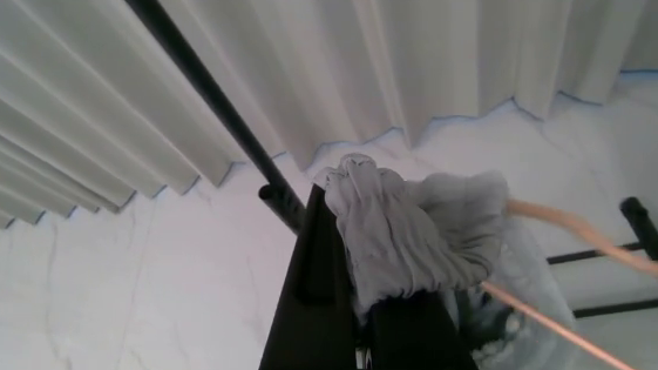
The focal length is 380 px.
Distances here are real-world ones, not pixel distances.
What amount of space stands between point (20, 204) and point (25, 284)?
374 mm

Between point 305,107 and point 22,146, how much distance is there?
3.381 ft

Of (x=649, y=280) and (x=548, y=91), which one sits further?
(x=548, y=91)

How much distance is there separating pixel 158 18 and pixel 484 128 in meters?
1.219

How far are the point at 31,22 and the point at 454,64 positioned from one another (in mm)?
1197

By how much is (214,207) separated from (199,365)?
0.594 meters

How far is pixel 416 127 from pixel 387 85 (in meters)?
0.218

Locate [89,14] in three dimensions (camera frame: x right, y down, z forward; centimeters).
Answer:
(-64.1, -45.7, 98.9)

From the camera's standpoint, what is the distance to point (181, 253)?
1.454 m

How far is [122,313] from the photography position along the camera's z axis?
140.5cm

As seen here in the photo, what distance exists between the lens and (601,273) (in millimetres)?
1010

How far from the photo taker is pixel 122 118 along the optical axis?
125.5 centimetres

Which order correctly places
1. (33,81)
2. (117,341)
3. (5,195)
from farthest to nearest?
(5,195) > (117,341) > (33,81)

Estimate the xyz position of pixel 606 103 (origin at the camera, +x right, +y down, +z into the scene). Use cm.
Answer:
(88.0, -25.6, 124.1)

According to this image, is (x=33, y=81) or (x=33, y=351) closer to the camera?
(x=33, y=81)

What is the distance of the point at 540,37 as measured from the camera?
106.2cm

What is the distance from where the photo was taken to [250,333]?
47.74 inches

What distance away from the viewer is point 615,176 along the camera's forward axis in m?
1.124

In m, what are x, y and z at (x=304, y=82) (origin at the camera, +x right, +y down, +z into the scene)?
(-0.080, -0.329, 1.232)

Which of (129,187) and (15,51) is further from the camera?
(129,187)

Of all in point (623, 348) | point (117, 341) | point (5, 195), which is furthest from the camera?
point (5, 195)

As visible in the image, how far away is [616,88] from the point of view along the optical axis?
125.8 cm

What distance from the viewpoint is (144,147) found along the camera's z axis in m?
1.369
